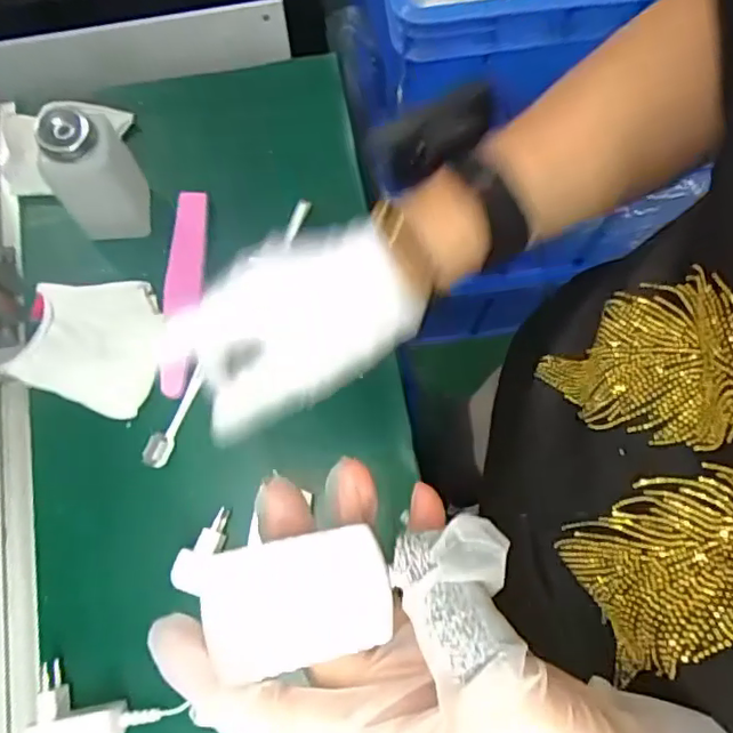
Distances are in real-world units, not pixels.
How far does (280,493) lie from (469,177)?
0.608 ft

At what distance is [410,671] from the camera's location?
210 mm

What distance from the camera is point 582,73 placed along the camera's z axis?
12.76 inches

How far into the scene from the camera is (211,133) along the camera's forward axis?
0.57 meters

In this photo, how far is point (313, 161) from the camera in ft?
1.89

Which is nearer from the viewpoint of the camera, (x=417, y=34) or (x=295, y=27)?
(x=417, y=34)

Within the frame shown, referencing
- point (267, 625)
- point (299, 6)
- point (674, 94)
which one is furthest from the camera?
point (299, 6)

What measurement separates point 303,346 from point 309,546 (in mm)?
135

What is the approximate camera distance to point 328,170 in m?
0.58

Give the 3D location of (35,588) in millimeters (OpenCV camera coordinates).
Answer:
(-248, 167, 483)

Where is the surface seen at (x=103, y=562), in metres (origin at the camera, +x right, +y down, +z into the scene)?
(-0.211, 0.157, 0.514)

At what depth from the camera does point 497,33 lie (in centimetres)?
51.0

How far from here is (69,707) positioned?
0.44 metres

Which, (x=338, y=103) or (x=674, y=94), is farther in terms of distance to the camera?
(x=338, y=103)

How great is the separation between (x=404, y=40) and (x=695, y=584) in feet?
1.50

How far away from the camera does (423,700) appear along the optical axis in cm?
19.8

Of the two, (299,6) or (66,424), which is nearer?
(66,424)

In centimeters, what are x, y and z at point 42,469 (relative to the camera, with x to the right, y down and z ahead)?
(-25.8, 8.2, 51.1)

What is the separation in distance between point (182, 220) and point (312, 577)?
0.42 m

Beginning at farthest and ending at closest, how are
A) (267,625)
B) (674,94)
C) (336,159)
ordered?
(336,159) > (674,94) > (267,625)

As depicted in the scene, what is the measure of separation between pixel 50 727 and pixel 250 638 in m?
0.32

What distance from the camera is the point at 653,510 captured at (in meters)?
0.23

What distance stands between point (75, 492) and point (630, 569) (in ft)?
1.45
